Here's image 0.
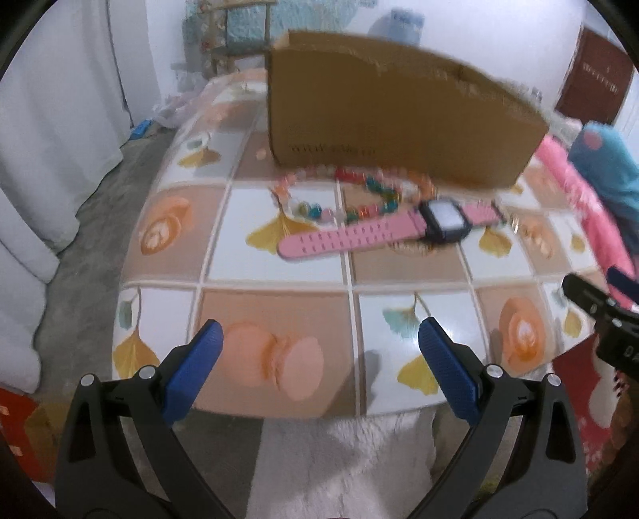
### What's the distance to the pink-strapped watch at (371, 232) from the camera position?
Its depth is about 17.5 cm.

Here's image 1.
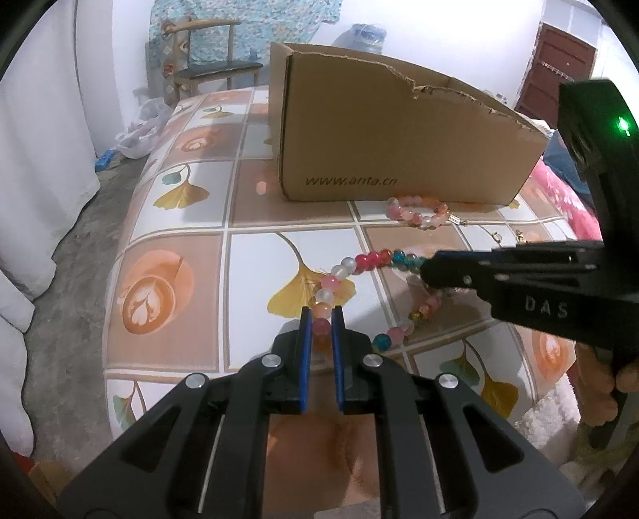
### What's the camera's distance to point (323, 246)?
It's 16.7 cm away.

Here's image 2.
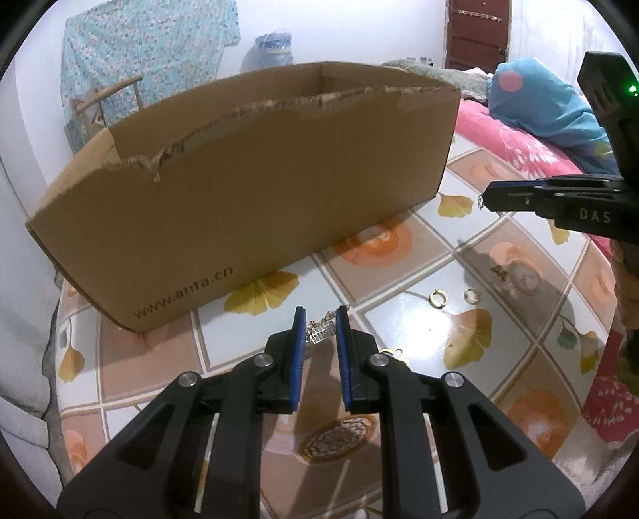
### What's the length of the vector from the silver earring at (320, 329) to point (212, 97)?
The distance is about 28.1 cm.

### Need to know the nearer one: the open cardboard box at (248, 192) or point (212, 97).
The open cardboard box at (248, 192), it seems.

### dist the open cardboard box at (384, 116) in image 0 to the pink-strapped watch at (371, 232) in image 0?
Approximately 10.1 cm.

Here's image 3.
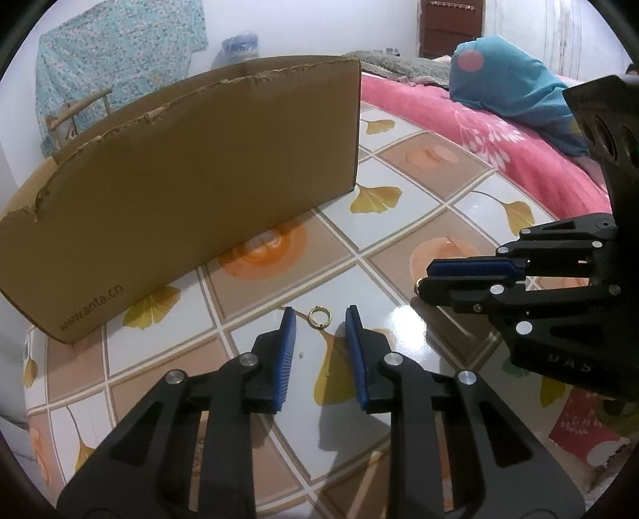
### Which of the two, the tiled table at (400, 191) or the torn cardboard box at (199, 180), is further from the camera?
The tiled table is the farther one.

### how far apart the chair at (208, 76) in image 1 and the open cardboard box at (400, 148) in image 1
Estimated: 114.9 cm.

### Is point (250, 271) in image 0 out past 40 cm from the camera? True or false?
false

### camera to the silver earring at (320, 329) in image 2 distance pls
It's about 12.8 cm away.

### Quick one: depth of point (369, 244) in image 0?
Looks like 16.9 cm.

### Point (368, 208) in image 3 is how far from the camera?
Estimated at 19.2 cm.

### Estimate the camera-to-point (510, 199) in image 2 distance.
Estimated at 12.7 cm.

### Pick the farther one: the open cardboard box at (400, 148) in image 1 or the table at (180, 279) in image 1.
The more distant is the open cardboard box.

